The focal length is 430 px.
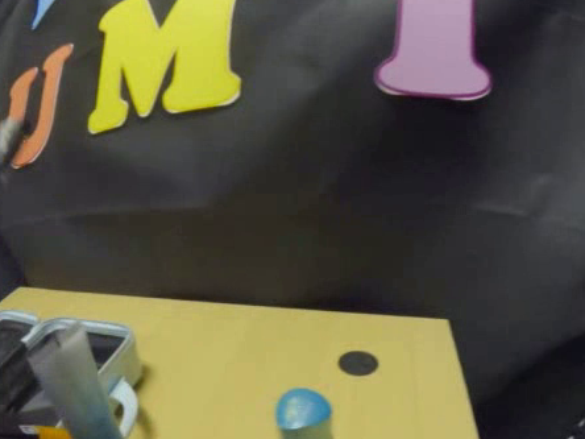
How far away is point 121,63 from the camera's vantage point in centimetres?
72.4

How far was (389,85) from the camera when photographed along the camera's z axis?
0.624m

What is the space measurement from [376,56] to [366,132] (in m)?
0.141

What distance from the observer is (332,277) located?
0.723 meters

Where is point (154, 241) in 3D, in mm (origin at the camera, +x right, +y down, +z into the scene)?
(-256, 33, 788)

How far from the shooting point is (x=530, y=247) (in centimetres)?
62.6

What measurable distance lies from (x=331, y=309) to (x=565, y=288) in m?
0.415

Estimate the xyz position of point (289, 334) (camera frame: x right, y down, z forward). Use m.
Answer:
(-0.006, 0.203, 0.665)

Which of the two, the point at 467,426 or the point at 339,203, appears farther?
the point at 339,203

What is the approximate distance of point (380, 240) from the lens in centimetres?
68.8

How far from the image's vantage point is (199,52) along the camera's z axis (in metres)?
0.688

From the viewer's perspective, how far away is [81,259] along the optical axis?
0.844 meters

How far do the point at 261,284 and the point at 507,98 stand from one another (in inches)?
21.13

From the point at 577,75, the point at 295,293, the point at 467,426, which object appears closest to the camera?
the point at 467,426

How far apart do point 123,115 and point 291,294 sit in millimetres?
495

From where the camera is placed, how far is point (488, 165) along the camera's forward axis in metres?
0.619

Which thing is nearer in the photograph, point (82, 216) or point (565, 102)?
point (565, 102)

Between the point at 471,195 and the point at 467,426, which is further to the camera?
the point at 471,195

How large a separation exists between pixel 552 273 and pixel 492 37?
0.455 meters

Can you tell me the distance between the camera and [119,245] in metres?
0.809

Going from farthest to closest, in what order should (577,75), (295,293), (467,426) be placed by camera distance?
(295,293) > (577,75) > (467,426)

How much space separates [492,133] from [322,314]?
17.31 inches

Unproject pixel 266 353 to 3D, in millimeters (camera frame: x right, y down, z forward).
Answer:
(-40, 219, 608)
